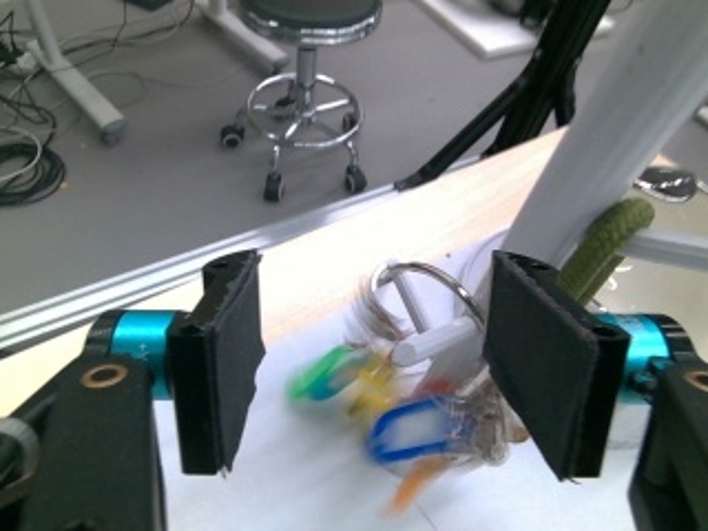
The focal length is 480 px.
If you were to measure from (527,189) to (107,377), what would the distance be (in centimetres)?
44.7

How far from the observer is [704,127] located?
67.74 inches

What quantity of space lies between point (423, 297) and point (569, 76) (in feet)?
3.43

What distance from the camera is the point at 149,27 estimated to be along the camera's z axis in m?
1.68

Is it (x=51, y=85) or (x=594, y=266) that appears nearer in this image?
(x=594, y=266)

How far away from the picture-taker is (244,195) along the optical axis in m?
1.26

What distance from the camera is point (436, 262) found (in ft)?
1.21

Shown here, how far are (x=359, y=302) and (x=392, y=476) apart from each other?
120mm

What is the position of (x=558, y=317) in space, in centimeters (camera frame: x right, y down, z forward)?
(3.3, 0.8, 8.0)

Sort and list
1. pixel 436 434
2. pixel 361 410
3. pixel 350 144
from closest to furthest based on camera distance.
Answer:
pixel 436 434
pixel 361 410
pixel 350 144

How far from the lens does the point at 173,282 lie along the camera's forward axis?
107.5 cm

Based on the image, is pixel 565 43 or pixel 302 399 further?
pixel 565 43

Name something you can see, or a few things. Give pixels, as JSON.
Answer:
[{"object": "metal key ring", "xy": [412, 295]}]

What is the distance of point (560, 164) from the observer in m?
0.12

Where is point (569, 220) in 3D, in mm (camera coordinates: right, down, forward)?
(57, -12, 129)

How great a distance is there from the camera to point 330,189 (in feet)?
4.31

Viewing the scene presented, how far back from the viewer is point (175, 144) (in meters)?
1.34

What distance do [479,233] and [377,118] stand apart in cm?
120.0
